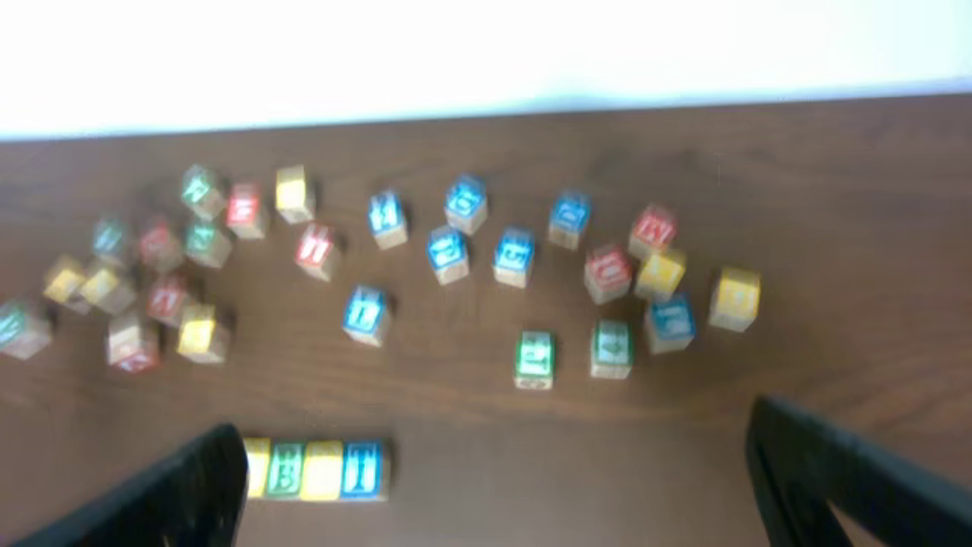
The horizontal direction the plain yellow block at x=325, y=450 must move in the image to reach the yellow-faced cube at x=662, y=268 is right.
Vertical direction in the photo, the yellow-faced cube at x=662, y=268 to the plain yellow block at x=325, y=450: down.
